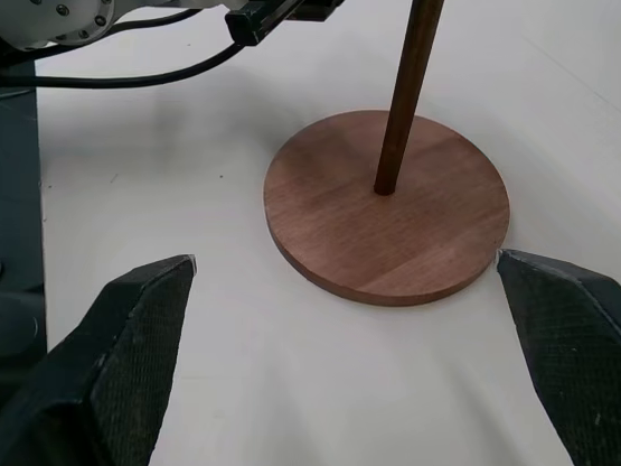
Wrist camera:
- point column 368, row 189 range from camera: 253 millimeters
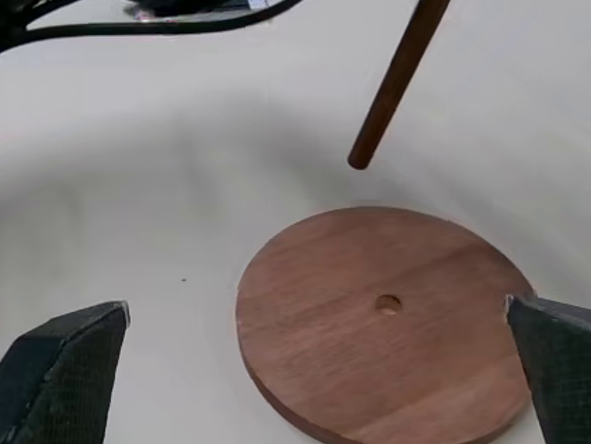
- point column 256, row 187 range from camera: 326 millimeters
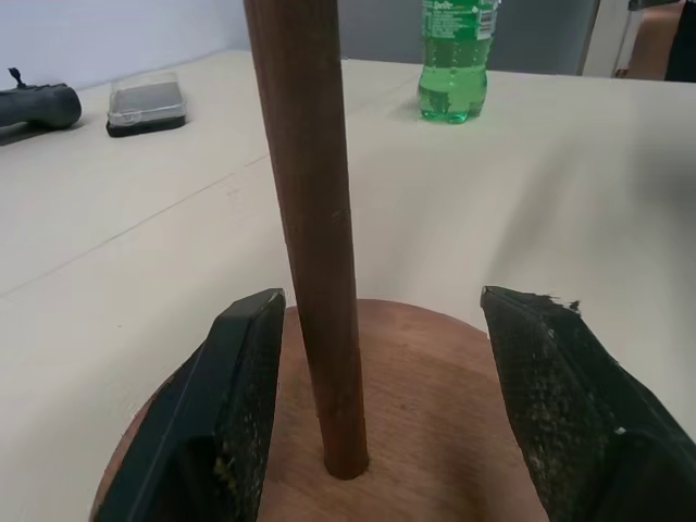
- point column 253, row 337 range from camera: 79 millimeters
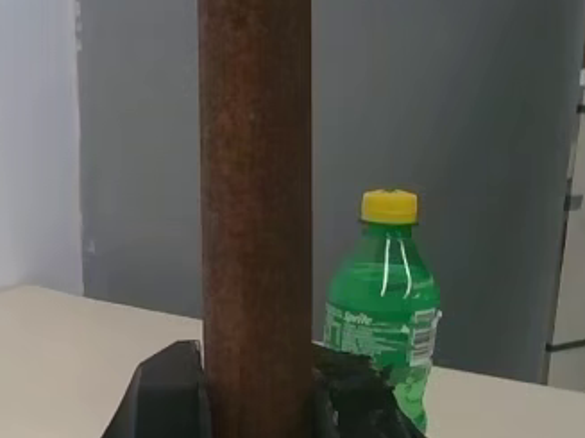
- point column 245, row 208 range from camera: 74 millimeters
